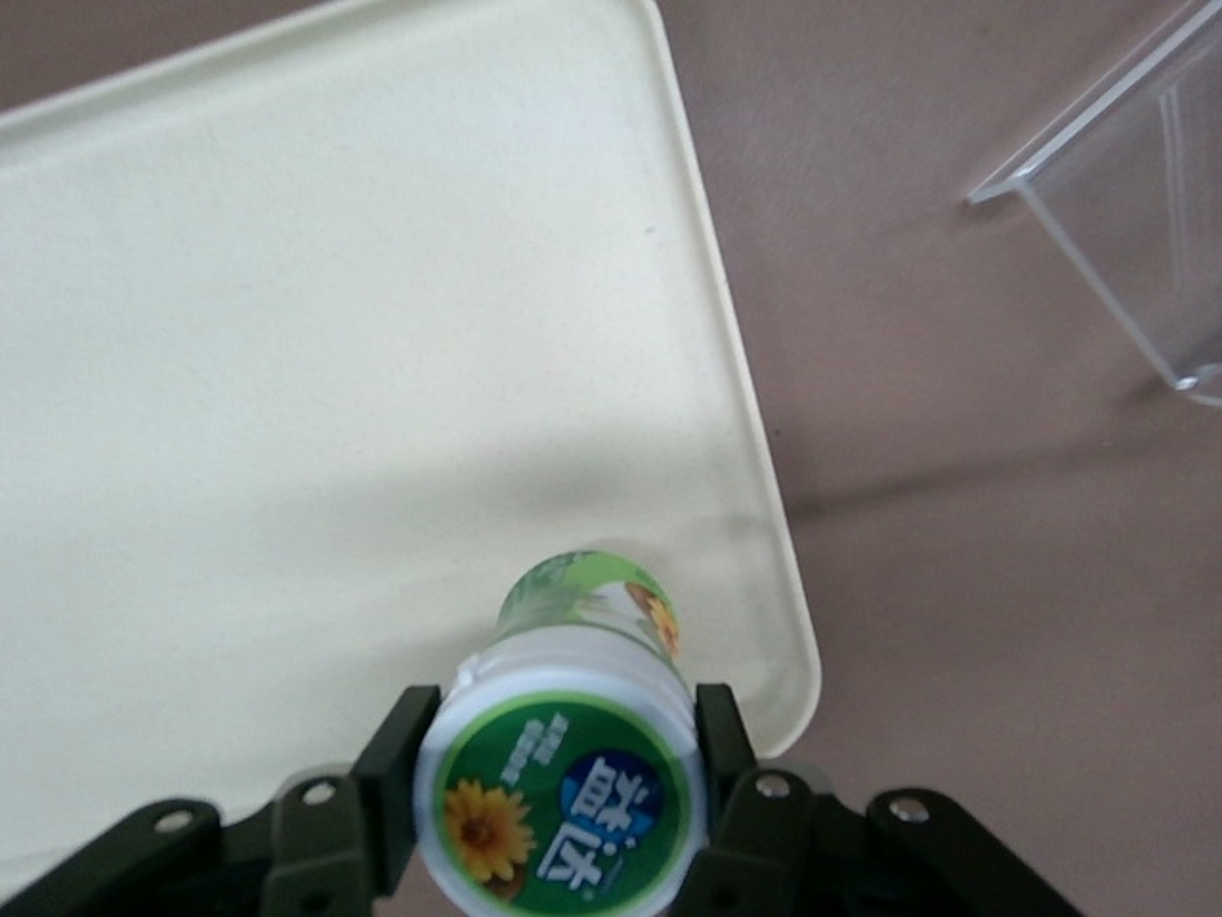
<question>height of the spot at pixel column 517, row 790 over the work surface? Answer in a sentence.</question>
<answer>It's 4.9 inches up.</answer>
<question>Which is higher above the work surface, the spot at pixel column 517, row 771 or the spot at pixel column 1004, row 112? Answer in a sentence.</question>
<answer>The spot at pixel column 517, row 771 is higher.</answer>
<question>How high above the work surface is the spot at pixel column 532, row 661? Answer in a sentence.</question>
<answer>It's 4.7 inches up.</answer>
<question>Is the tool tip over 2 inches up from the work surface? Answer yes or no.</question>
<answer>Yes</answer>
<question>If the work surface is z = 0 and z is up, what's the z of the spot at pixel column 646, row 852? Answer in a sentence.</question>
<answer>It's 4.9 inches up.</answer>
